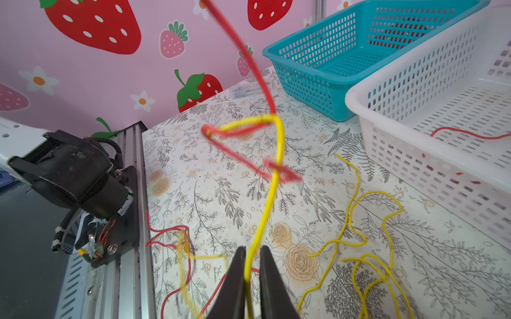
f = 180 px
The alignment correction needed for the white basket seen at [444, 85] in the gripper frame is 34 centimetres right and 5 centimetres up.
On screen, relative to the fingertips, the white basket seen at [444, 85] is higher.
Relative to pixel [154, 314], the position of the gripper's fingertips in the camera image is higher.
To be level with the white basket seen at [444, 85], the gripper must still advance 27 centimetres.
